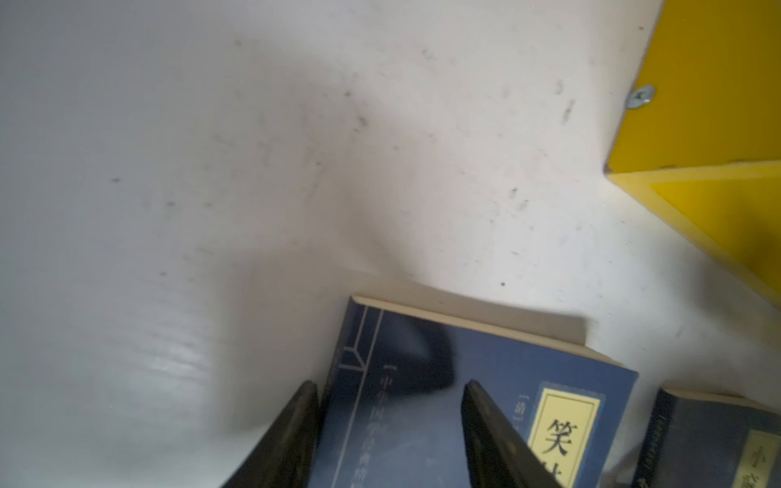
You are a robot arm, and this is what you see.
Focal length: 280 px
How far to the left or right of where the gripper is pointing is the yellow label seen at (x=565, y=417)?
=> 7.1 cm right.
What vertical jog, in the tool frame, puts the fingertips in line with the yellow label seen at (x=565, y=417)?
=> 2.1 cm down.
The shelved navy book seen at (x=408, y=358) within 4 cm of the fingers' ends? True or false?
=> true
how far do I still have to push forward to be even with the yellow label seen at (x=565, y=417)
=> 0.5 cm forward.
